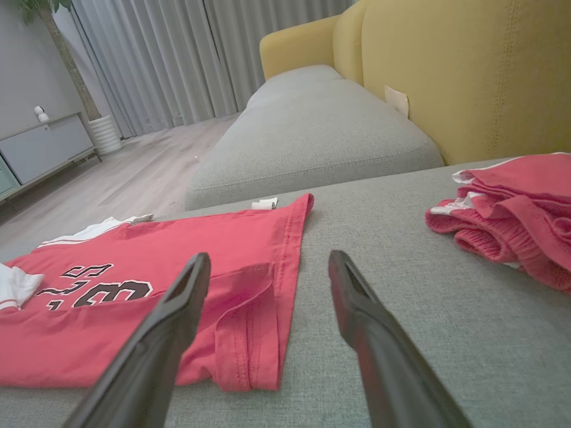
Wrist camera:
Between the surface at 87,278 and the surface at 474,301, the one lying at greater depth is the surface at 87,278.
Measured in 3D, the distance from the surface at 146,97 to the surface at 451,115 is 153 inches.
In this image, the depth of the surface at 71,200 is roughly 78 inches.
